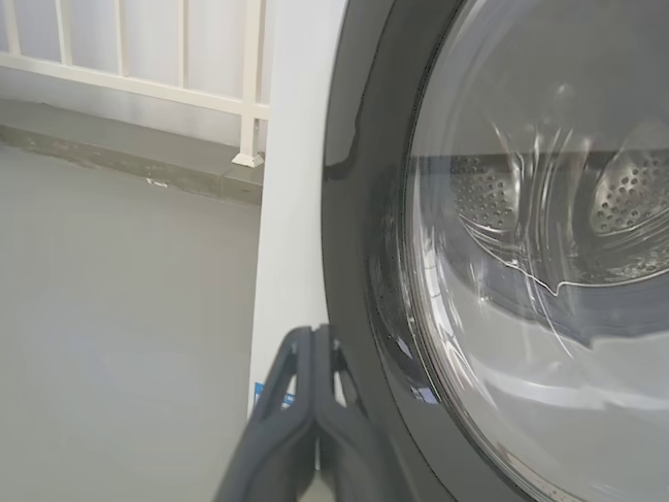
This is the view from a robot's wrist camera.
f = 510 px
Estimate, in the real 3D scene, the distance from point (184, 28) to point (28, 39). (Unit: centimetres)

44.4 cm

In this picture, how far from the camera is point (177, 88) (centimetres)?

121.9 cm

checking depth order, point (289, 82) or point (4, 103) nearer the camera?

point (289, 82)

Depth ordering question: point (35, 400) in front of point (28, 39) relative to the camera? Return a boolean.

true

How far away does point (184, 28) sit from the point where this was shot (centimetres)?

114.9 cm

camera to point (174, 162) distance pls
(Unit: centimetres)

119.0 cm

